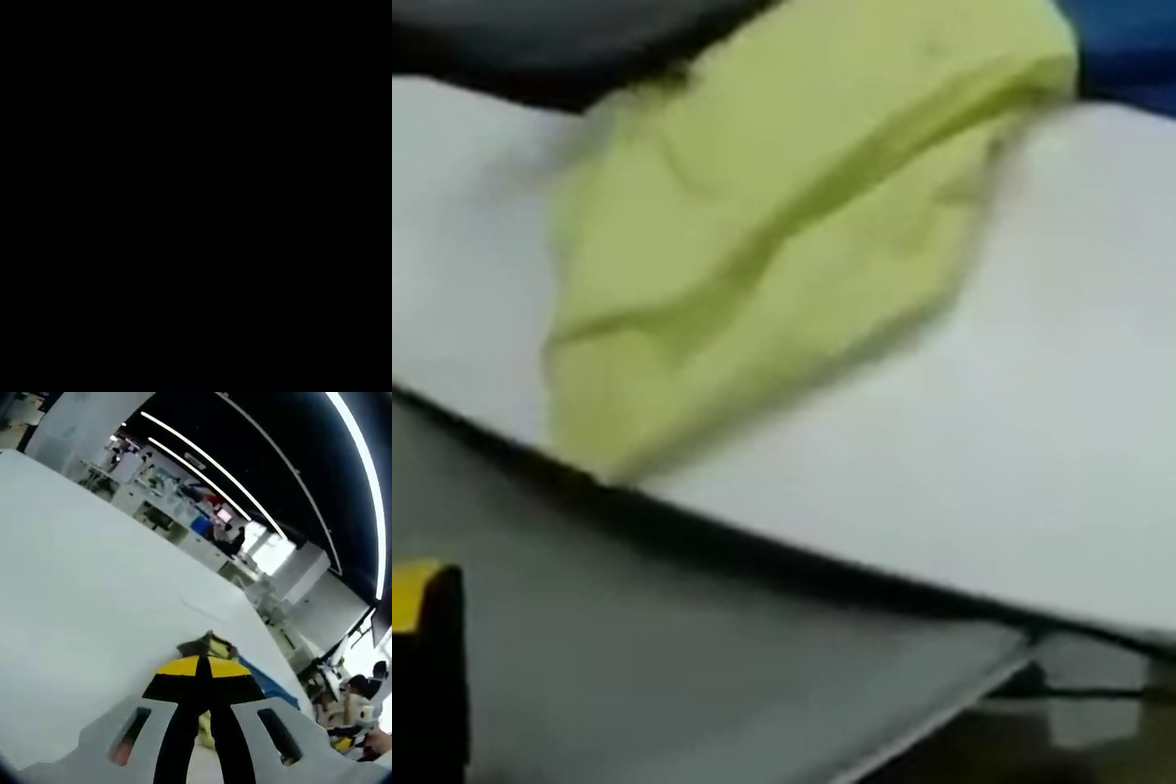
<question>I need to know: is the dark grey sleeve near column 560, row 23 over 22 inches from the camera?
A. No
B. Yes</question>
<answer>A</answer>
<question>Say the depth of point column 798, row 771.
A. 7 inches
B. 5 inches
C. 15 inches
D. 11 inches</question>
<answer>B</answer>
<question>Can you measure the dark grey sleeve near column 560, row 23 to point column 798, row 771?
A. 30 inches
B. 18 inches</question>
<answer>B</answer>
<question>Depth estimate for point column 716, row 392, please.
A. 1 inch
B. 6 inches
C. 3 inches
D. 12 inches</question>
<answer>D</answer>
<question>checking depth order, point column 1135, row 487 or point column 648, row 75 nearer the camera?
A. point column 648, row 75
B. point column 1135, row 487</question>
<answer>B</answer>
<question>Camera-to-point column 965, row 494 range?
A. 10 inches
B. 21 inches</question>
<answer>A</answer>
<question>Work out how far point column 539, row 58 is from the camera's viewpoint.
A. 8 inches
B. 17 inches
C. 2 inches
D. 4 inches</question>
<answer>B</answer>
